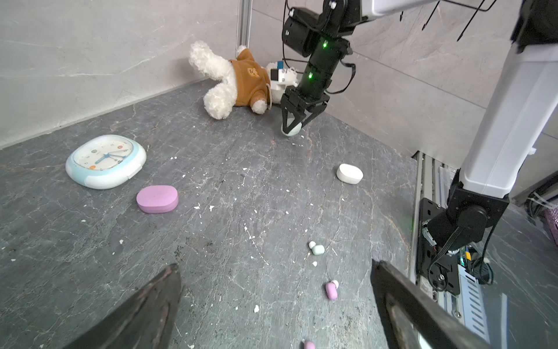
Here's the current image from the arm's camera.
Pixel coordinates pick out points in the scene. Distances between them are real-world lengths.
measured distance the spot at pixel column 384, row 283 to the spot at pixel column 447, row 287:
0.389 m
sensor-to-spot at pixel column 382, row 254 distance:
0.369 m
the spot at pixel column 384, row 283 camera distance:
0.083 m
